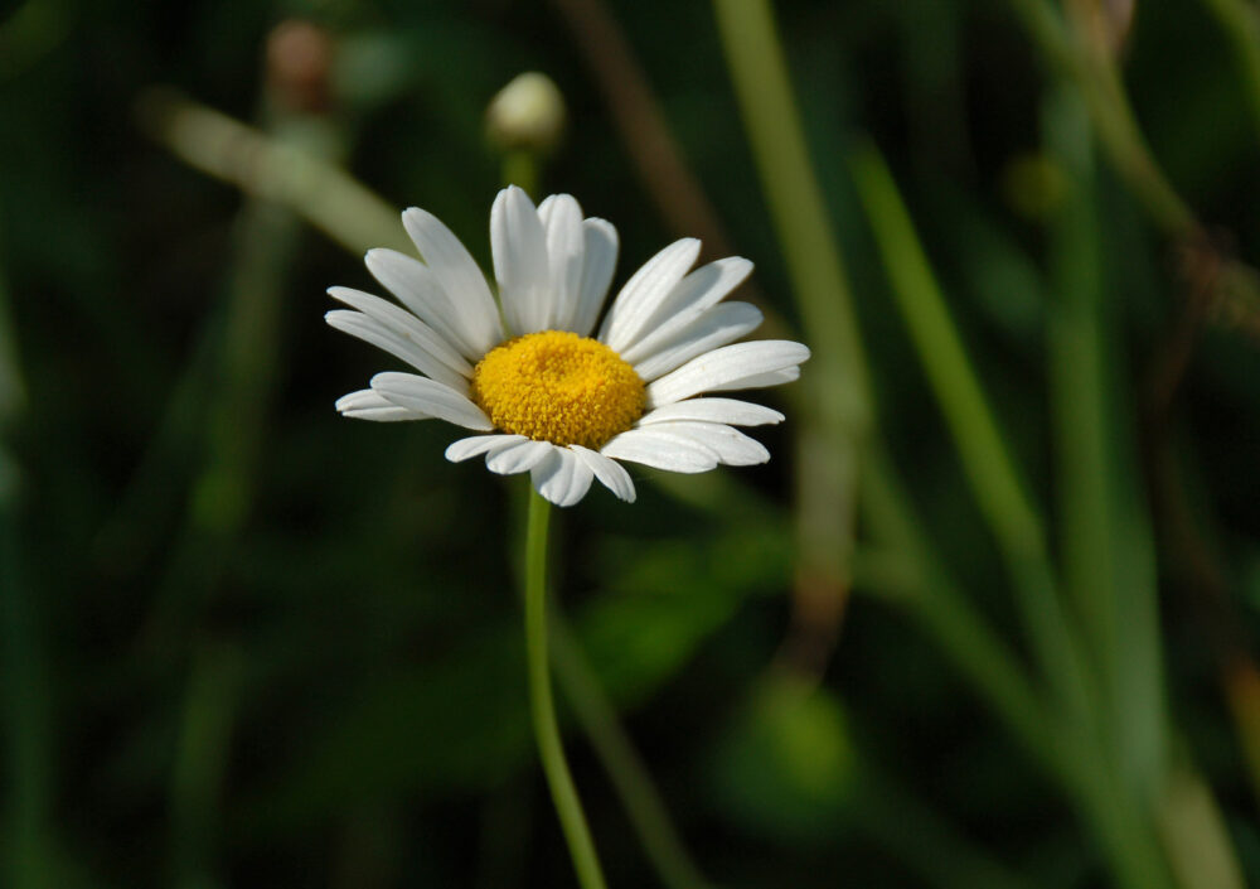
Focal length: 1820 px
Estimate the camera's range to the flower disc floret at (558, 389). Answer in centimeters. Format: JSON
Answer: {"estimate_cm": 16.6}
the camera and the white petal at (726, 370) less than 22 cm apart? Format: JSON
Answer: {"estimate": true}
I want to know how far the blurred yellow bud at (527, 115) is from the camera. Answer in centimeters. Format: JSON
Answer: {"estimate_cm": 19.5}
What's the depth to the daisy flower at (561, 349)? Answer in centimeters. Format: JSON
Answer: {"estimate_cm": 17.0}
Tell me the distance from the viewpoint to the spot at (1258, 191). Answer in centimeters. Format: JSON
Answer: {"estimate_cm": 26.2}
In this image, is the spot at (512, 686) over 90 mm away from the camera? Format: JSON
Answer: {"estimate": true}
